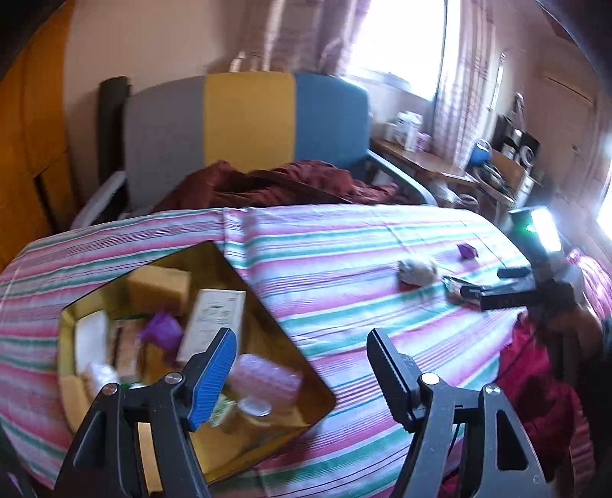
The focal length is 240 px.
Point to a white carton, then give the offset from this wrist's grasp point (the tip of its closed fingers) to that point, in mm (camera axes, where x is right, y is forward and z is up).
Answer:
(215, 321), offset (-88, 97, -20)

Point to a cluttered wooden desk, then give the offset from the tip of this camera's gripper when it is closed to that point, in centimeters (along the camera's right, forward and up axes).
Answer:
(429,161), offset (72.1, 94.6, 63.3)

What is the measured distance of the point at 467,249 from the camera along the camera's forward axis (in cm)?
44.6

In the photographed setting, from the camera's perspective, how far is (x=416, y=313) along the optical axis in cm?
33.0

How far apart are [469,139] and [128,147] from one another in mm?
2014

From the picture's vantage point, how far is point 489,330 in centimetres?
30.9

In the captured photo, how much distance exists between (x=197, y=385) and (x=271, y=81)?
41.69 inches

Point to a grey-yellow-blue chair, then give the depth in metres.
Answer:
[248, 119], 0.797 metres

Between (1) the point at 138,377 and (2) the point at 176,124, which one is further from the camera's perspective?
(2) the point at 176,124

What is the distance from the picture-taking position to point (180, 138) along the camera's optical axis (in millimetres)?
757

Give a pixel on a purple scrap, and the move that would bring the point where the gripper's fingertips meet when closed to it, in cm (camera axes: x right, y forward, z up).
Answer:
(161, 329), offset (-15.8, 9.7, -3.4)

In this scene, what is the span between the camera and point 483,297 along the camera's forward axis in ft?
0.620

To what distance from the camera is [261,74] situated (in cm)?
72.0

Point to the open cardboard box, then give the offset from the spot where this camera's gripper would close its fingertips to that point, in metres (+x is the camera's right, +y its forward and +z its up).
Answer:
(306, 387), offset (0.006, 0.080, -0.082)

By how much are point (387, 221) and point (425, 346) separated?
33.0 cm

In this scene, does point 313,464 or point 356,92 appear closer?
point 313,464

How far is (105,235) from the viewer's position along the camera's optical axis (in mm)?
398

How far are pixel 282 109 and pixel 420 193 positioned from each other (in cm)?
64.2

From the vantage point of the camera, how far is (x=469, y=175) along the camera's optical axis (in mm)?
1083

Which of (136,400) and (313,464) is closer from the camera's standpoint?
(136,400)

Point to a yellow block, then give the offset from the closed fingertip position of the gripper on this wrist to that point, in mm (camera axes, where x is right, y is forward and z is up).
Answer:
(159, 287), offset (-172, 121, 11)

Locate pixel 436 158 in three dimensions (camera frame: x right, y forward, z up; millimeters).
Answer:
(884, 1222, 715)

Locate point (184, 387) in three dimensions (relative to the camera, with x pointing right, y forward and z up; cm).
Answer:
(-4.2, 7.1, -4.3)
